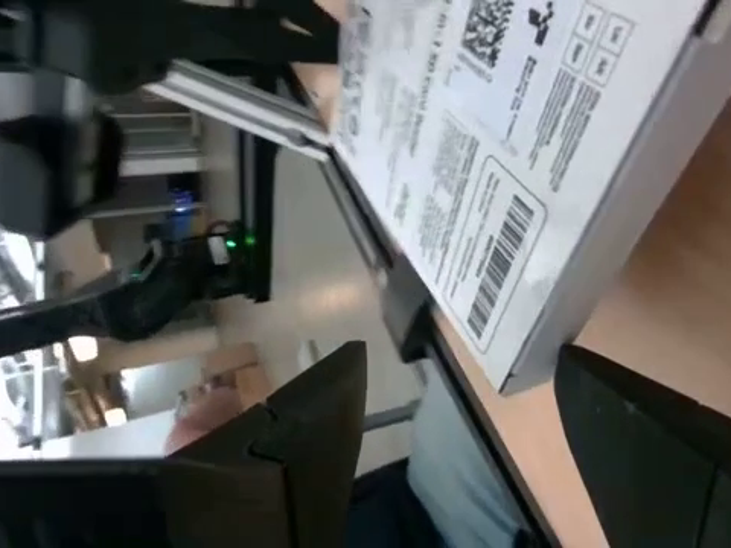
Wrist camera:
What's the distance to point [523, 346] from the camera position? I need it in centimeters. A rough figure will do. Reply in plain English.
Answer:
In this image, the depth of point [523, 346] is roughly 10 cm.
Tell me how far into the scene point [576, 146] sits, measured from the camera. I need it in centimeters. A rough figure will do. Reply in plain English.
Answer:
Point [576, 146] is at a depth of 8 cm.
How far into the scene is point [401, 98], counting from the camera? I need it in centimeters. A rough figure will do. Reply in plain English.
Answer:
The camera is separated from point [401, 98] by 14 cm.
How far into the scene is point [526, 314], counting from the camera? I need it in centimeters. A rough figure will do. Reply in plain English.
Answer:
The estimated depth of point [526, 314] from the camera is 10 cm.
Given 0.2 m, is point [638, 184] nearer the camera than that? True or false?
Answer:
True.
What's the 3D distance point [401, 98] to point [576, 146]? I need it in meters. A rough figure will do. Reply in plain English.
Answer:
Measured point to point, point [401, 98] and point [576, 146] are 0.07 m apart.
